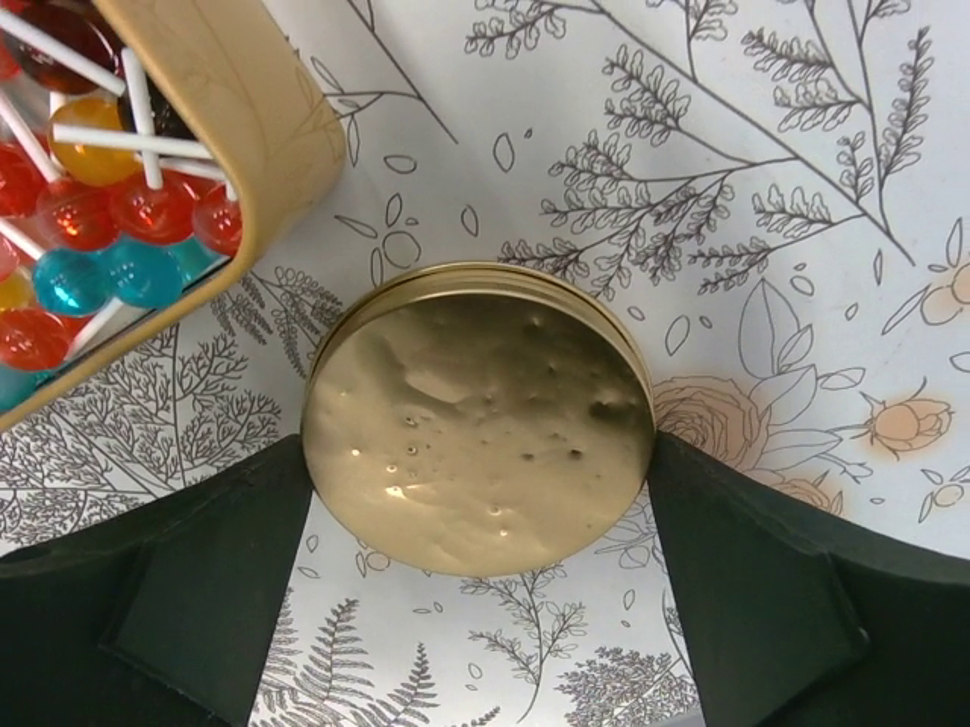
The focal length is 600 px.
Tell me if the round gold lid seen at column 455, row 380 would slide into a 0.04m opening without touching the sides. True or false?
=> false
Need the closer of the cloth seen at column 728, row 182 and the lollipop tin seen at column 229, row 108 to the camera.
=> lollipop tin
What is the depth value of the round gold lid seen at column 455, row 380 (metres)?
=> 0.130
